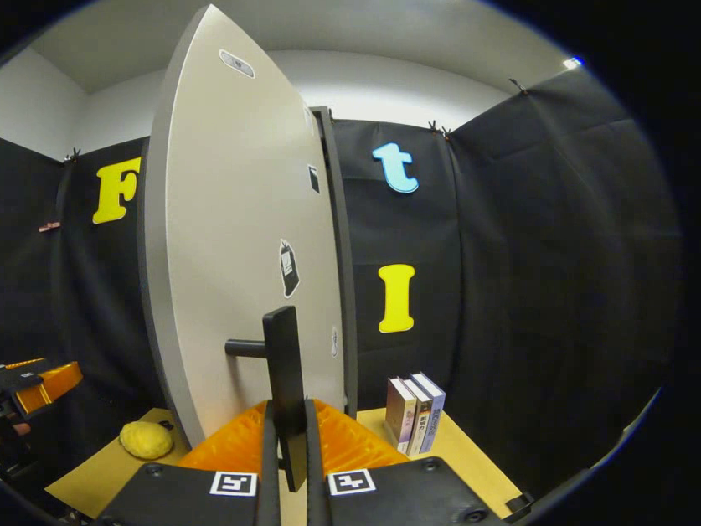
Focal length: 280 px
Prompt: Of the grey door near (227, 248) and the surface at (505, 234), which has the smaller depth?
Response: the grey door near (227, 248)

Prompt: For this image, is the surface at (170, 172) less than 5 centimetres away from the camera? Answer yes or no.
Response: no

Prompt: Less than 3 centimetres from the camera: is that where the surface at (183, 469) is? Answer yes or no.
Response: no

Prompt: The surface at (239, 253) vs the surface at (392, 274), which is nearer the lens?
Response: the surface at (239, 253)

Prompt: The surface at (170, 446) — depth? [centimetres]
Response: 45.0 centimetres

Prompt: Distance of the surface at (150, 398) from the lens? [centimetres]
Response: 69.4 centimetres

